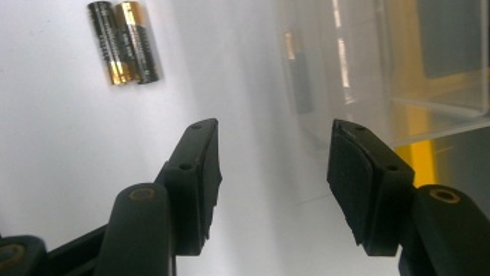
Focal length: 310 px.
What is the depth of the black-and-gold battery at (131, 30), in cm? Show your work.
Real size ≈ 4.8 cm
Opposite edges: (124, 2), (145, 82)
Size in the image = √((145 - 124)² + (82 - 2)²) = 83 px
Distance = focal length × real size / size in the image = 310 × 4.8 / 83 = 17.9 cm
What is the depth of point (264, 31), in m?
0.207
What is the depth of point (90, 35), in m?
0.192
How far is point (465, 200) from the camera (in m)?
0.068
